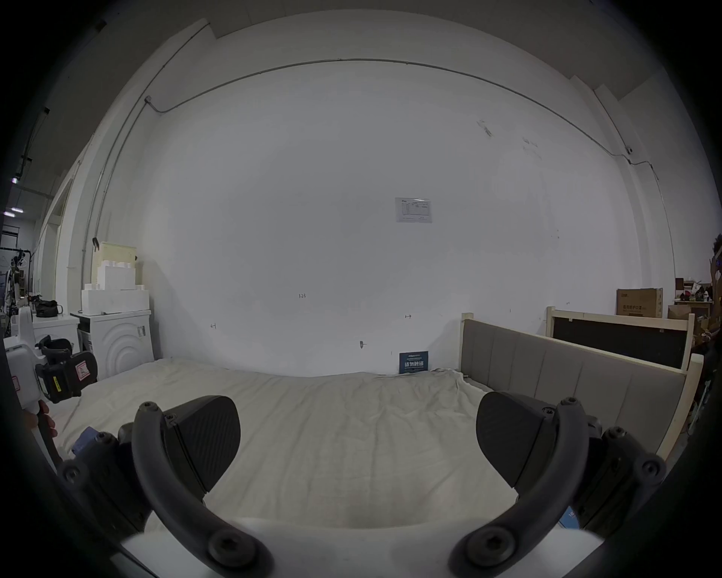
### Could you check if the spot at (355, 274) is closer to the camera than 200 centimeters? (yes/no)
Yes

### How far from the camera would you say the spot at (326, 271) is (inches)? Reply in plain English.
The depth of the spot at (326, 271) is 47 inches.

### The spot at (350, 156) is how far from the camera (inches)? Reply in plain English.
The distance from the camera to the spot at (350, 156) is 48 inches.

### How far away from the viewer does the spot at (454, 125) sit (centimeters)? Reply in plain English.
The z-distance from the camera to the spot at (454, 125) is 122 centimeters.

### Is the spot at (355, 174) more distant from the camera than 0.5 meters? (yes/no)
Yes

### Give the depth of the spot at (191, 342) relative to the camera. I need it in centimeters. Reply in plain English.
Seen from the camera, the spot at (191, 342) lies at a depth of 118 centimeters.

